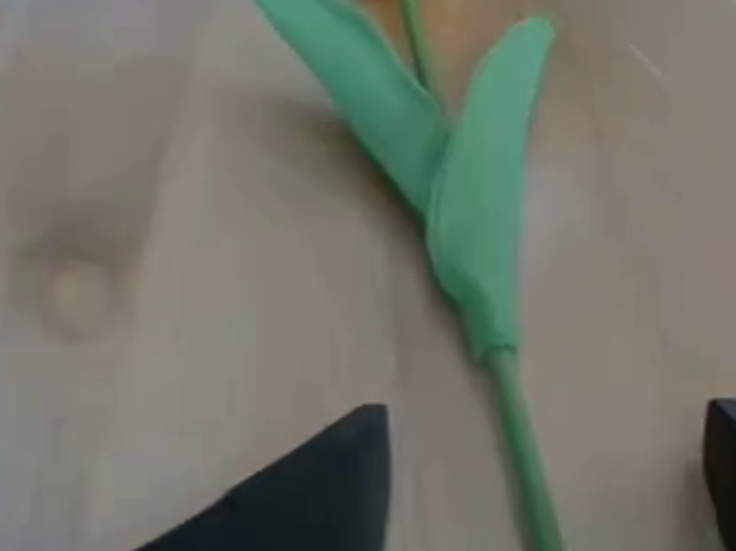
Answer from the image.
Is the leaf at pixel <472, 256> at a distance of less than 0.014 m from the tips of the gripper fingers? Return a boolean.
False

